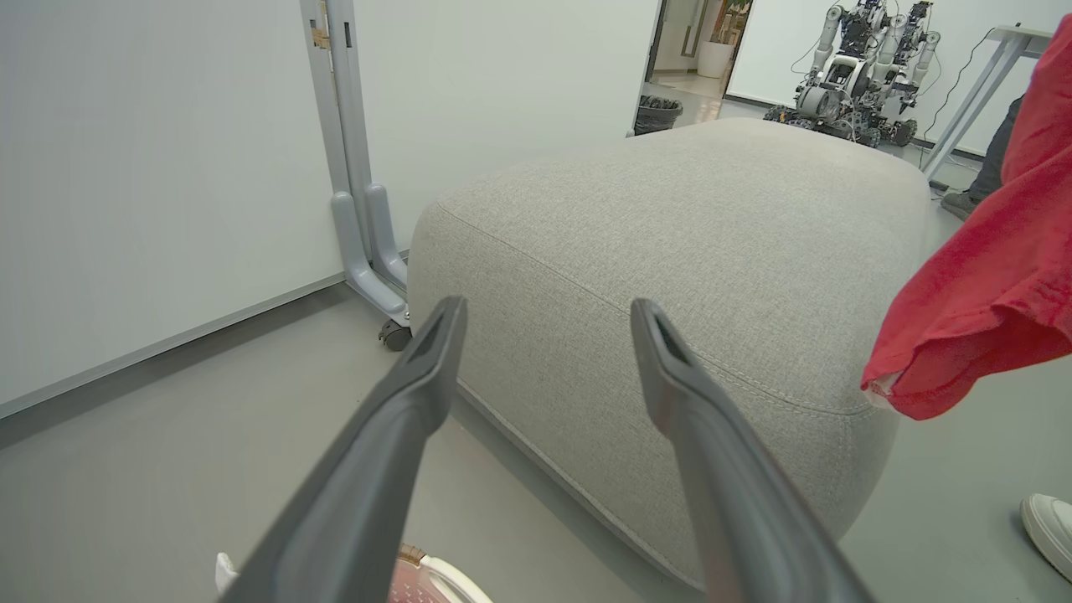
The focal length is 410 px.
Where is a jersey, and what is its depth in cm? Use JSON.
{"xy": [988, 286], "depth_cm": 21.2}
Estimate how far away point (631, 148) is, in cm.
65.4
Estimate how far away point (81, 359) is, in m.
0.524
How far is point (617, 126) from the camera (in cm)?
129.5
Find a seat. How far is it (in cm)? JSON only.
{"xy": [687, 219], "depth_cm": 44.9}
